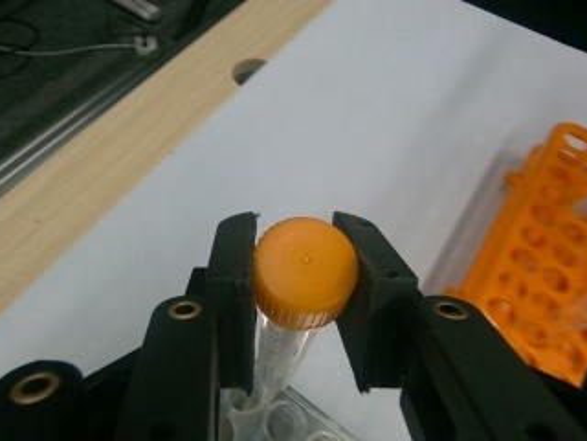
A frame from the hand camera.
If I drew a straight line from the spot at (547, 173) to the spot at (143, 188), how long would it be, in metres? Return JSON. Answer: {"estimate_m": 0.322}
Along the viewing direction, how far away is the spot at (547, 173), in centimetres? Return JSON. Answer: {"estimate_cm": 32.6}
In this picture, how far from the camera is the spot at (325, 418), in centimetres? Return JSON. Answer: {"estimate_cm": 19.6}
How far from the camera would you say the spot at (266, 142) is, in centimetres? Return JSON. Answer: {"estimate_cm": 36.6}
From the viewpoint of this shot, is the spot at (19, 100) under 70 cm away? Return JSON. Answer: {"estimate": false}
